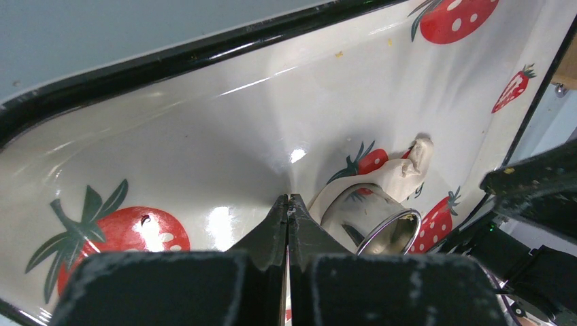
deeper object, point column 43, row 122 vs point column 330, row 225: Point column 330, row 225.
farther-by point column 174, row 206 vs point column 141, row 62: 3.8 centimetres.
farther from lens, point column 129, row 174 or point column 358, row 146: Point column 358, row 146.
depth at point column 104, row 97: 7.7 centimetres.
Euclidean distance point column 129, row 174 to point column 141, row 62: 3.9 centimetres.
